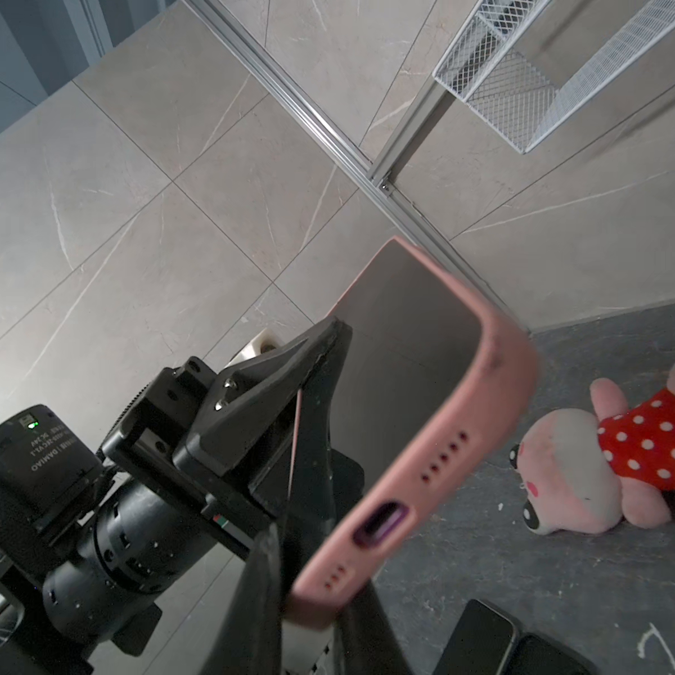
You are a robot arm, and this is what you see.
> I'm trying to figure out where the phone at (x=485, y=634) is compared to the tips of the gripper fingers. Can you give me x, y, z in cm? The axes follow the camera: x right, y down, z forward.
(17.9, 23.2, 29.2)
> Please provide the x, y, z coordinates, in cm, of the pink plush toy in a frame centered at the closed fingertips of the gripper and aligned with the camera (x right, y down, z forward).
(26.6, 6.3, 25.4)
